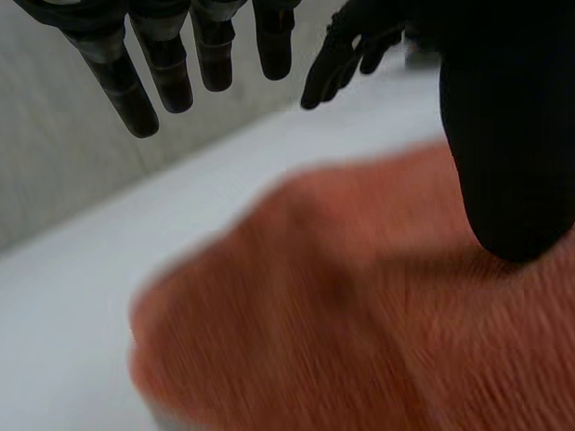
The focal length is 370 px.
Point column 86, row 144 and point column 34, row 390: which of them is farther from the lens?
point column 86, row 144
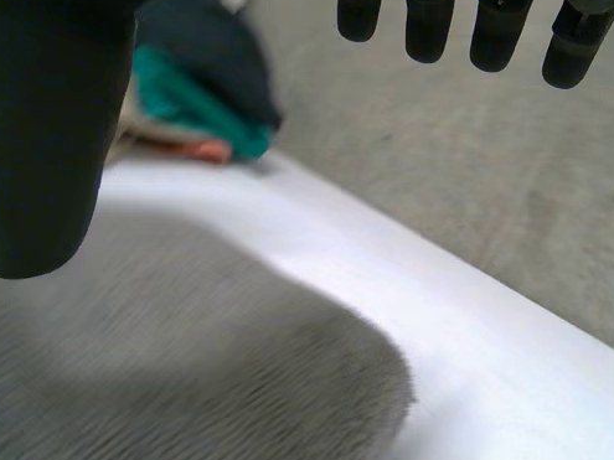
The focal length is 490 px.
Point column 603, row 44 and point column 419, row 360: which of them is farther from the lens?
point column 603, row 44
